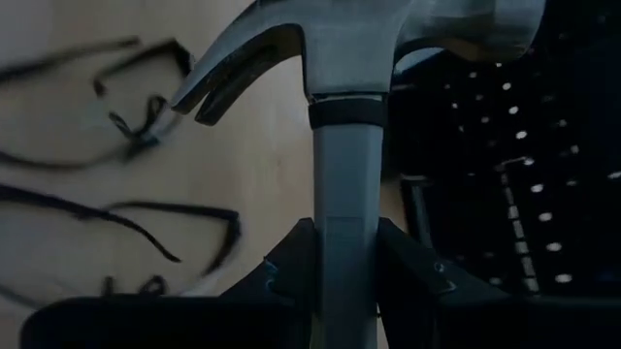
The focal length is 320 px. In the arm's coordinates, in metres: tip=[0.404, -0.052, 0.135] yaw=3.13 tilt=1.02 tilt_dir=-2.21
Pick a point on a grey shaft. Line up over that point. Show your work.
Grey shaft: at (347, 143)
Where the gripper would land: (177, 266)
Gap right in the picture: about -0.021 m, after correcting for the viewing angle (in raw pixels, the point is right of the landing spot)
Gap up in the picture: about 0.017 m
Picture right, in the arm's axes = (cos(yaw), sin(yaw)) = (cos(3.13), sin(3.13)) = (-1.000, 0.012)
Picture up, in the arm's axes = (-sin(yaw), cos(yaw)) = (-0.012, -1.000)
Move = gap right * picture right + gap up * picture up = -0.021 * (-1.000, 0.012) + 0.017 * (-0.012, -1.000) = (0.021, -0.017) m
Target = tip + move = (0.404, -0.052) + (0.021, -0.017) = (0.425, -0.069) m
Length of the move = sqrt(0.021^2 + (-0.017)^2) = 0.027 m
Lined up to begin with (within 0.02 m)? 0.027 >= 0.02, so no
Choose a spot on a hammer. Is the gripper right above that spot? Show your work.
Hammer: at (352, 37)
Where the gripper would land: (177, 266)
Gap right in the picture: about -0.030 m, after correcting for the viewing angle (in raw pixels, the point is right of the landing spot)
Gap up in the picture: about 0.044 m
Picture right, in the arm's axes = (cos(yaw), sin(yaw)) = (cos(3.13), sin(3.13)) = (-1.000, 0.012)
Picture up, in the arm's axes = (-sin(yaw), cos(yaw)) = (-0.012, -1.000)
Move = gap right * picture right + gap up * picture up = -0.030 * (-1.000, 0.012) + 0.044 * (-0.012, -1.000) = (0.029, -0.044) m
Target = tip + move = (0.404, -0.052) + (0.029, -0.044) = (0.433, -0.096) m
Length of the move = sqrt(0.029^2 + (-0.044)^2) = 0.053 m
Lined up (within 0.02 m)? 0.053 >= 0.02, so no
